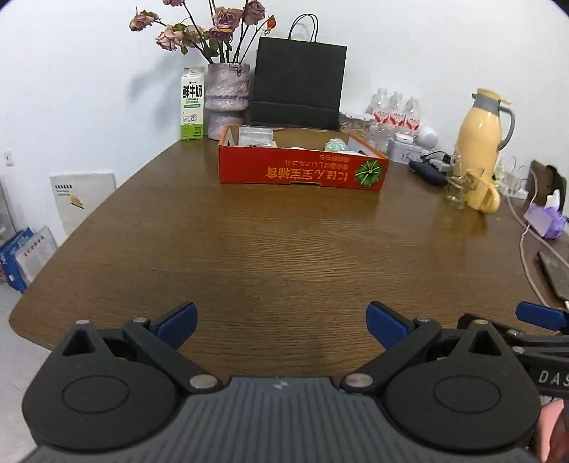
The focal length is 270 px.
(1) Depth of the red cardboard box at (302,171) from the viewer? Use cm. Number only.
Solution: 46.1
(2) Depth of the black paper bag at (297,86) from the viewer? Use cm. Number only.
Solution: 64.7
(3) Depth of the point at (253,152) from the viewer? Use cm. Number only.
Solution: 43.2
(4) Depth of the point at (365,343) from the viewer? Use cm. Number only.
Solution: 21.0
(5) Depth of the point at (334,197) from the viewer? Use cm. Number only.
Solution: 45.5
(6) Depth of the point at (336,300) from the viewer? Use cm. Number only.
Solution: 25.2
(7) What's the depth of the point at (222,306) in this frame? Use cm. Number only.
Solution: 23.3
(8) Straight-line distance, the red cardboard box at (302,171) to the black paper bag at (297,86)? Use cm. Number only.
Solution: 35.3
